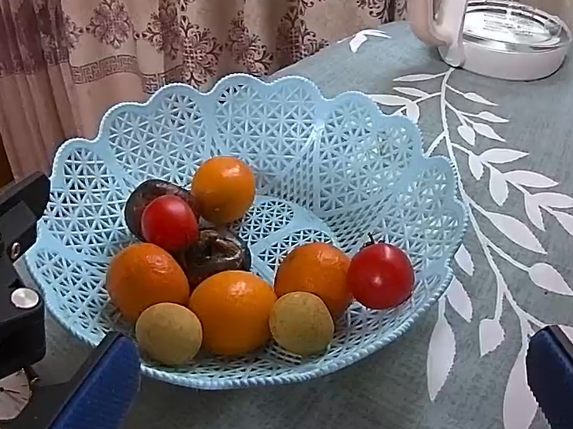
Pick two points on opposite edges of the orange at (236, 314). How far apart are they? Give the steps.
Actual span ≈ 3.6 cm
Endpoints: (222, 272), (250, 351)
Span in pixels = √((250 - 222)² + (351 - 272)²) = 84 px
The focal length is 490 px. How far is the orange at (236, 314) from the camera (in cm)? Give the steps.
Depth = focal length · actual span / span in pixels = 490 · 3.6 / 84 = 21.0 cm
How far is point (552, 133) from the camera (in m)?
0.364
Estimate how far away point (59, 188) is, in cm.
22.9
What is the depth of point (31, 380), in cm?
18.7
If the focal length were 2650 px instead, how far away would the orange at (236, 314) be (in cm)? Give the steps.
Depth = focal length · actual span / span in pixels = 2650 · 3.6 / 84 = 113.6 cm
